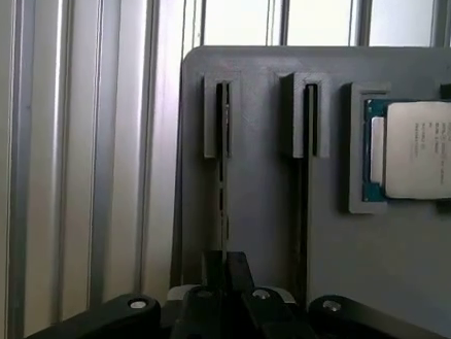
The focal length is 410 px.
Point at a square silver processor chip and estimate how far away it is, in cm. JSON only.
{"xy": [428, 133], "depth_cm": 17.5}
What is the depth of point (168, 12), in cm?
19.2
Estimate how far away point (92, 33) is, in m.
0.193
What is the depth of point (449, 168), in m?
0.176
